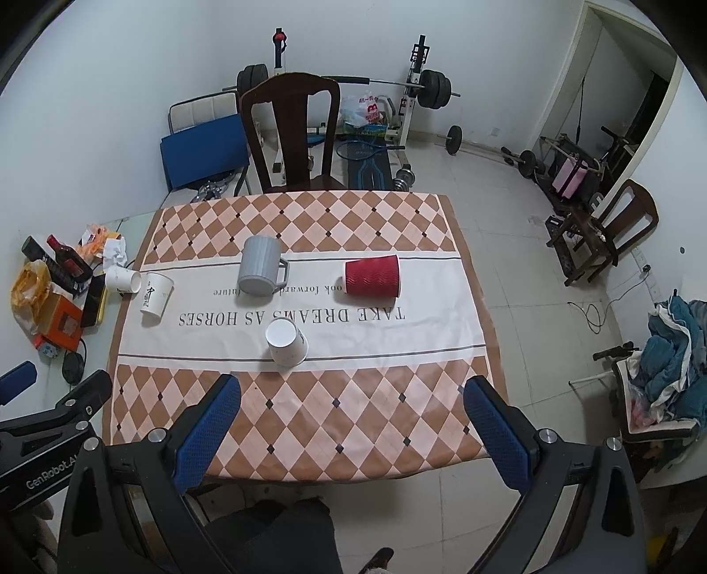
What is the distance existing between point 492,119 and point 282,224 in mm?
2554

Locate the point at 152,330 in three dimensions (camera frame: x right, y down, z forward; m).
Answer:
(-0.445, 0.068, 0.489)

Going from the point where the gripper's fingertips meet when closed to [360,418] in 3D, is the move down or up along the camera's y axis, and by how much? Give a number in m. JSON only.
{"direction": "down", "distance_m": 0.173}

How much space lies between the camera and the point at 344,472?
0.40 meters

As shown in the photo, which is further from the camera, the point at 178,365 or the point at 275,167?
the point at 275,167

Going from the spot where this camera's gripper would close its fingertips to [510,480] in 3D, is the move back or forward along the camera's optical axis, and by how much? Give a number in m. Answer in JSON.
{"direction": "back", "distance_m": 0.061}

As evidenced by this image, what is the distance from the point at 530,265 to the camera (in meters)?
1.60

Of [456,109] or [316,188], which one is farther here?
[456,109]

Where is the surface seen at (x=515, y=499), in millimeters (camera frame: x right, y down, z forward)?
(790, 965, 865)

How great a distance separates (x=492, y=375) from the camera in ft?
1.63

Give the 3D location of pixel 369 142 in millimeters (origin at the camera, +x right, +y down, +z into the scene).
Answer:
(136, -1160, 1773)

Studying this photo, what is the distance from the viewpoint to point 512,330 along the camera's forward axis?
134.4cm

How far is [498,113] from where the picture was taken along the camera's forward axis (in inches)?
74.23

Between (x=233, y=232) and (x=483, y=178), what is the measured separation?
88.07 inches

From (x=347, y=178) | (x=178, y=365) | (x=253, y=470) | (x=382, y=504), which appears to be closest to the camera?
(x=253, y=470)

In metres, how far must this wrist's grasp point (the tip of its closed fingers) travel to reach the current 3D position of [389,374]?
0.38

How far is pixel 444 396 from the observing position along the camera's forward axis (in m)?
0.47

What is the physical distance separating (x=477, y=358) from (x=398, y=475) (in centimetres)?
28.1

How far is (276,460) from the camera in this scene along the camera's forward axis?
15.71 inches

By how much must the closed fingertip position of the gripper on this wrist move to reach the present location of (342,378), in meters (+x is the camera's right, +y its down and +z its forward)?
(-0.017, 0.106, 0.352)

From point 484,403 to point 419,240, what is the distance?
0.59 m

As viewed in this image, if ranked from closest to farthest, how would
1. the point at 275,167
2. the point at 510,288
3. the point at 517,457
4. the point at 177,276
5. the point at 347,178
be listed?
the point at 517,457 < the point at 177,276 < the point at 510,288 < the point at 347,178 < the point at 275,167

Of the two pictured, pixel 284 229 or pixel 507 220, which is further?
pixel 507 220

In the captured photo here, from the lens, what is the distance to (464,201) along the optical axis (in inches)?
72.21

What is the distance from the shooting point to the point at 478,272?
151.5 centimetres

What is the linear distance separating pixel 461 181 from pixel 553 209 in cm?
105.5

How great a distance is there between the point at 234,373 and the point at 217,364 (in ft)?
0.14
